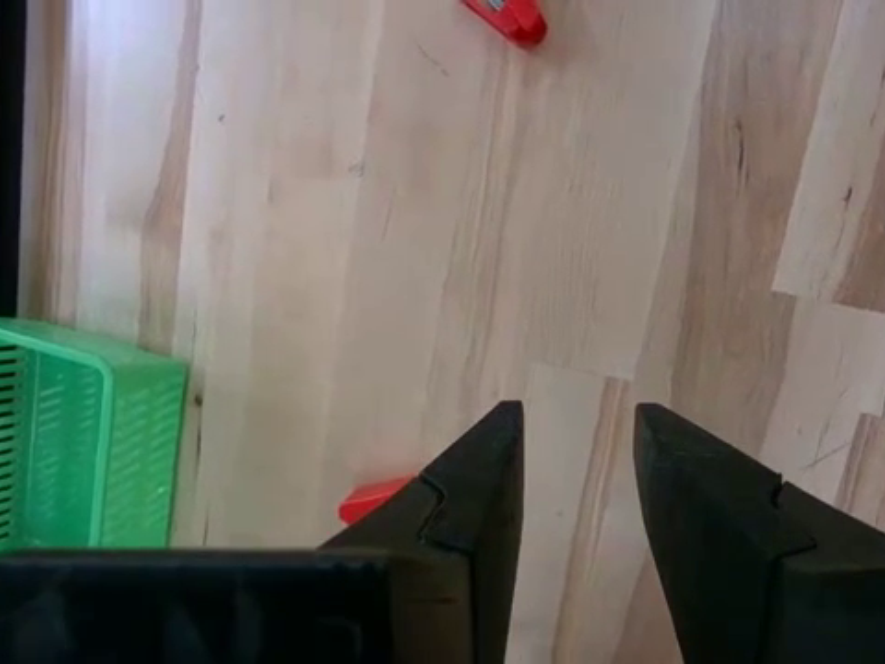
Q1. Hey, is the basket located at (56, 403) within 20 centimeters of your fingertips right now?
a: Yes
b: No
A1. b

